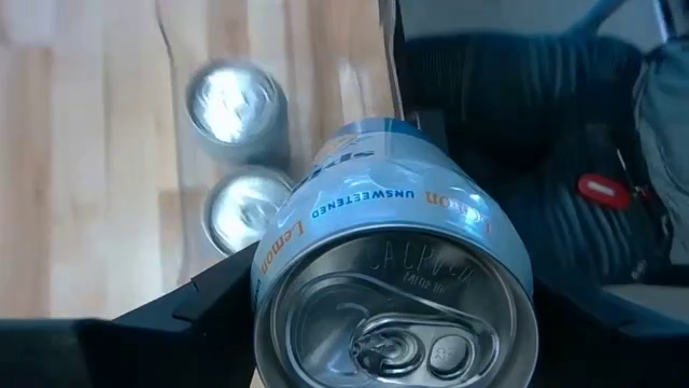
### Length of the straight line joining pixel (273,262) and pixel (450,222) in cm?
About 3.5 centimetres.

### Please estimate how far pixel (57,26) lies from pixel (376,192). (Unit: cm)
Around 41.3 centimetres.

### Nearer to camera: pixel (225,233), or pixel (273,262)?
Pixel (273,262) sits closer.

